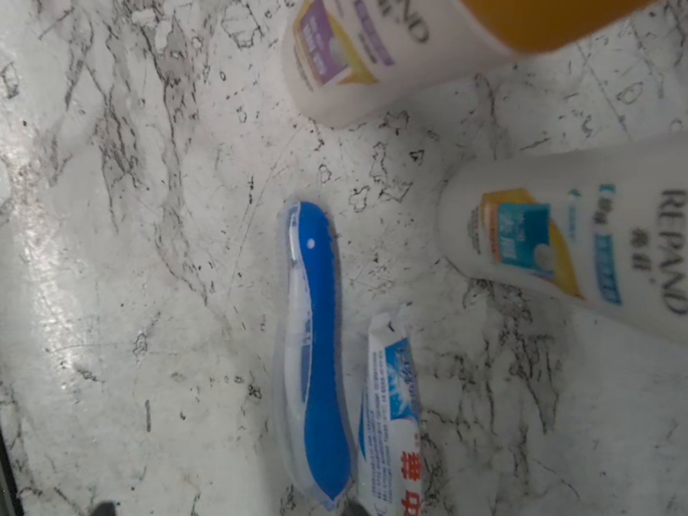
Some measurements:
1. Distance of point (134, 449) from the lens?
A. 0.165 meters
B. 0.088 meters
A. 0.165 meters
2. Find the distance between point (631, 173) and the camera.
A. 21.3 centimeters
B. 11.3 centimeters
B. 11.3 centimeters
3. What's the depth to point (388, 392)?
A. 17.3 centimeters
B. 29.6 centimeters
A. 17.3 centimeters
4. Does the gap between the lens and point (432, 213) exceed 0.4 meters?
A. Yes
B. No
B. No
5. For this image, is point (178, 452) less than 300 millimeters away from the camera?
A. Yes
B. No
A. Yes
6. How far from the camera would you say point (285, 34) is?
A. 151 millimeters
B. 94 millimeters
A. 151 millimeters
